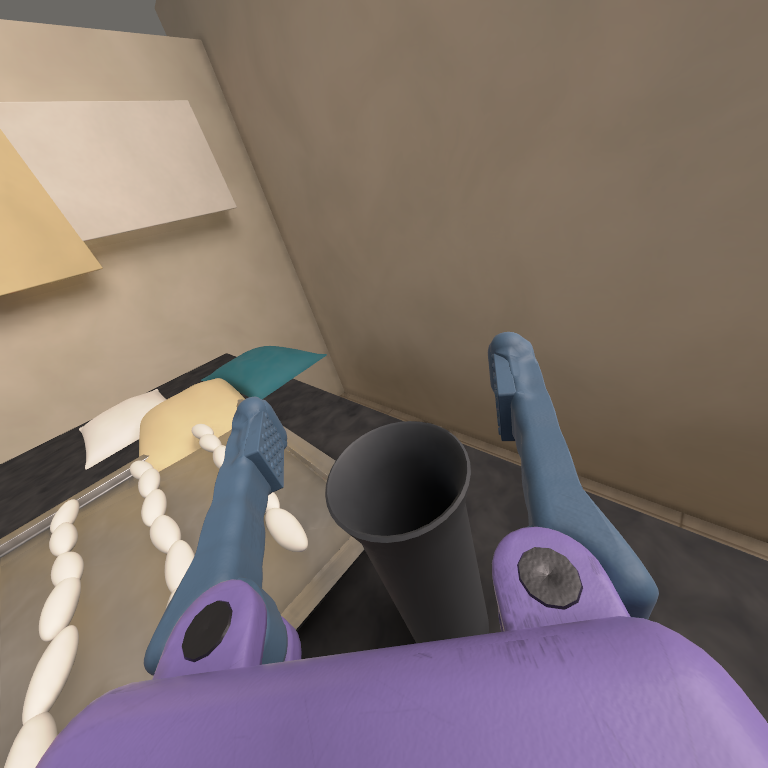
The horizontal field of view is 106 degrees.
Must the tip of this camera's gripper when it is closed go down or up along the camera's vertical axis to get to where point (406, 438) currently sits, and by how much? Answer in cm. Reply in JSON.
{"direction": "down", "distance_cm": 3.7}

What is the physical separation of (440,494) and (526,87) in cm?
94.2

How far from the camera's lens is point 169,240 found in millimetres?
1342

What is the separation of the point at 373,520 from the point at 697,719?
212 mm

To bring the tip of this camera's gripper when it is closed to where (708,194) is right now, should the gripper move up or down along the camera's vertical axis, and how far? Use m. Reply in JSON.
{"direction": "up", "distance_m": 0.385}

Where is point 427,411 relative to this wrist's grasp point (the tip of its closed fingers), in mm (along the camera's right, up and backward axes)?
(252, -154, -1499)

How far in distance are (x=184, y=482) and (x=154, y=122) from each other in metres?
1.468

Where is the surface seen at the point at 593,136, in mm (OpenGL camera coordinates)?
(468, 553, -637)

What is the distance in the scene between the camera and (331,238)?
140.2 cm

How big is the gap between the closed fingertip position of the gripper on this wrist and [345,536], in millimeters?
321

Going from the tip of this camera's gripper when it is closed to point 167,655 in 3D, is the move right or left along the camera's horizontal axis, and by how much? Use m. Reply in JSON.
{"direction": "left", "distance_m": 0.038}

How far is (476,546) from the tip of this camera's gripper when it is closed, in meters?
0.295

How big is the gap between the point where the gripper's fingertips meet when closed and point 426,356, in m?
1.282

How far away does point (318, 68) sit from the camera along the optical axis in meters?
0.984

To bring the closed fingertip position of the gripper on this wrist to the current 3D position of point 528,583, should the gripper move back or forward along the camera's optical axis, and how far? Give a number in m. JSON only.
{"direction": "back", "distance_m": 0.088}

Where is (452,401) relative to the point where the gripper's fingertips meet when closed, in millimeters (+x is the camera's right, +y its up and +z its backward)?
(348, -85, -1305)

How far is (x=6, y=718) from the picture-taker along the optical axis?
1.010 ft

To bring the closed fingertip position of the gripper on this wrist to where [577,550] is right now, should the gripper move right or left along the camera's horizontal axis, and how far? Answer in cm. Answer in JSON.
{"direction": "right", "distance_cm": 3.6}

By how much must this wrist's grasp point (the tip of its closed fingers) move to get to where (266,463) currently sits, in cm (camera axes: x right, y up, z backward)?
(-4.2, -2.6, 2.9)

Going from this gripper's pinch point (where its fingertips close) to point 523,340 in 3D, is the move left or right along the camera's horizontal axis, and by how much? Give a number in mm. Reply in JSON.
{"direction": "right", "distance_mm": 57}
